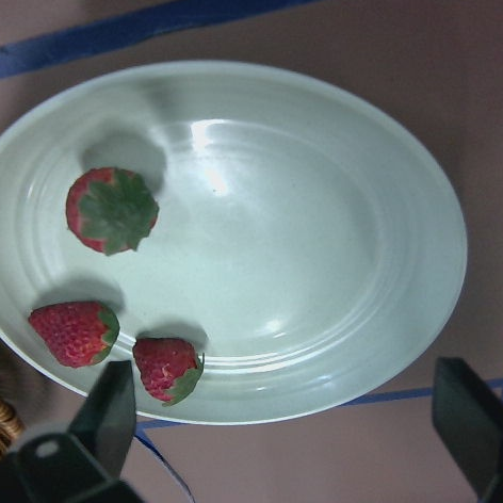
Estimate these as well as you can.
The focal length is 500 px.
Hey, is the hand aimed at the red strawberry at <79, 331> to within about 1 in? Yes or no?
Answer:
no
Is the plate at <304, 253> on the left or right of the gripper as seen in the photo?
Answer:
right
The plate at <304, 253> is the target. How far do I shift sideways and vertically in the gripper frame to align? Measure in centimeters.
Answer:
right: 1.2 cm, up: 2.4 cm
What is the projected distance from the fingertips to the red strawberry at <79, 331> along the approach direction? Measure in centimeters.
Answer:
roughly 5.5 cm
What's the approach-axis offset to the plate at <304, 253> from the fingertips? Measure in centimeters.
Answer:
roughly 6.0 cm
